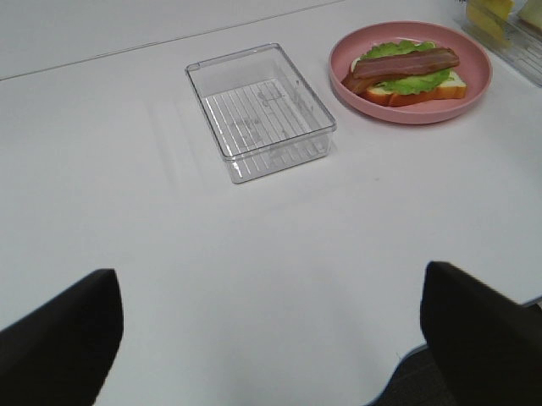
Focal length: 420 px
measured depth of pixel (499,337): 9 cm
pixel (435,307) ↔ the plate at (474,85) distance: 51 cm
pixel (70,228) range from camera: 45 cm
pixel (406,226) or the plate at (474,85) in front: pixel (406,226)
